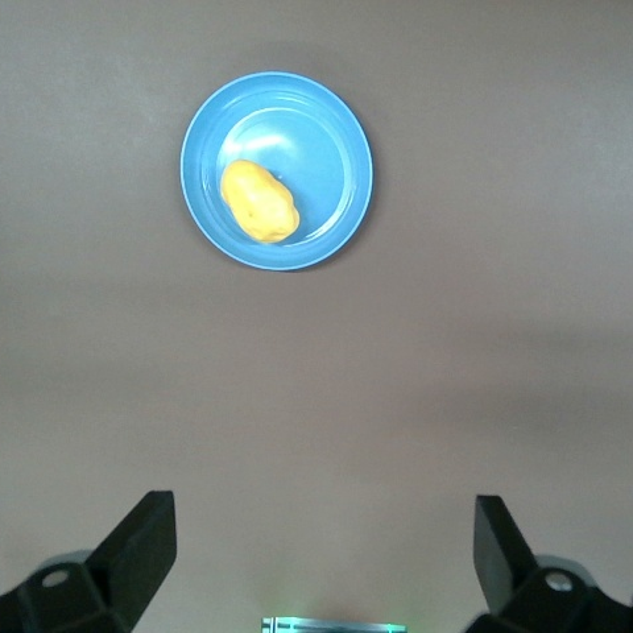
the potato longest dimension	8.9cm
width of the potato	5.9cm
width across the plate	20.2cm
